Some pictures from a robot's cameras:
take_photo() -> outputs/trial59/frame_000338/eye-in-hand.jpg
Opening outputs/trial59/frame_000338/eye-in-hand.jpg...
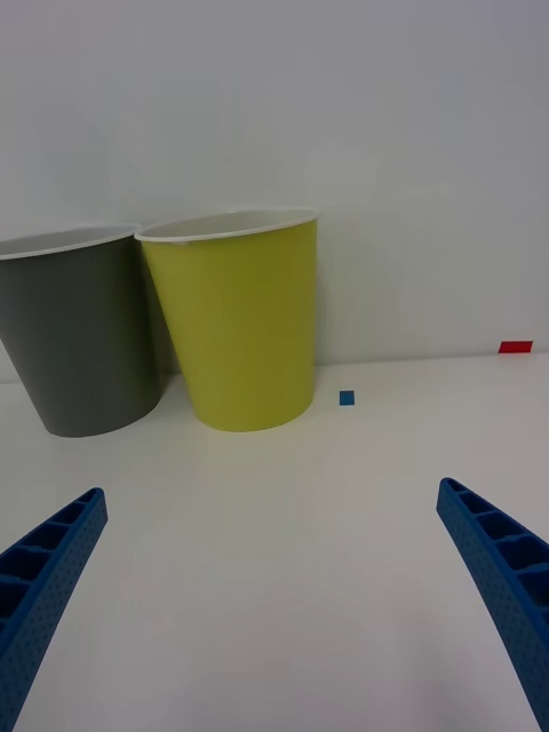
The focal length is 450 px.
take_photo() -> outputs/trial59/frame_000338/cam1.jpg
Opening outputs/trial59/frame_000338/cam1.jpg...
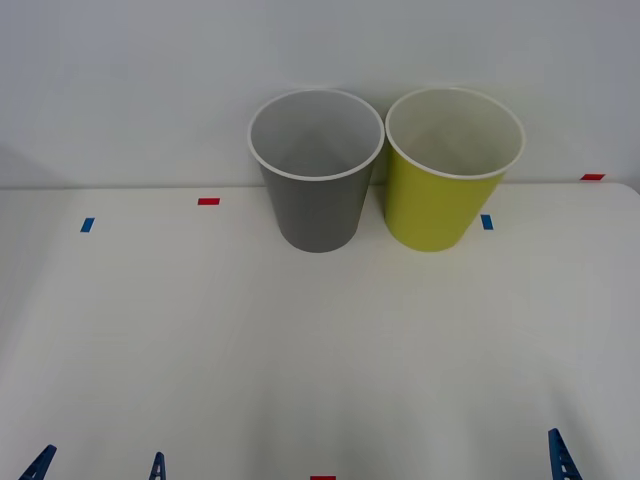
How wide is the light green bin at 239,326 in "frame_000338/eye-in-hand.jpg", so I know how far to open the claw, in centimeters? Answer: 16.9
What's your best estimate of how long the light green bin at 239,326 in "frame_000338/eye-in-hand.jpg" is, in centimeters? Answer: 28.6
